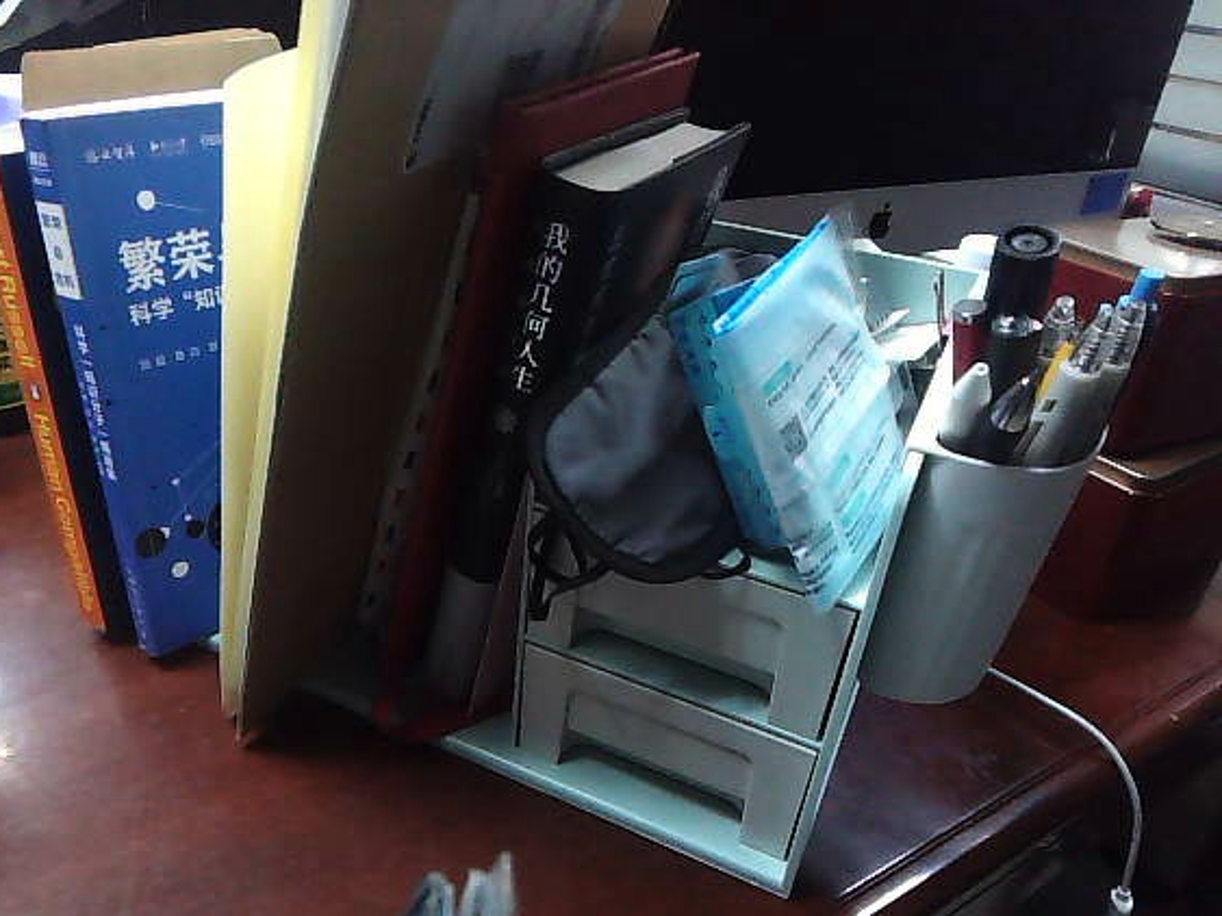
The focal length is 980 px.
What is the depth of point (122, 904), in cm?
35.6
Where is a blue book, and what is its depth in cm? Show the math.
Position in the image: (124, 172)
Opposite edges: (121, 103), (121, 556)
Span in pixels = 556 - 103 = 453 px
Physical span ≈ 18.3 cm
Depth = focal length * physical span / span in pixels = 980 * 18.3 / 453 = 39.6 cm
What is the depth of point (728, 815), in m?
0.39
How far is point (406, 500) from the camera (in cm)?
40.0
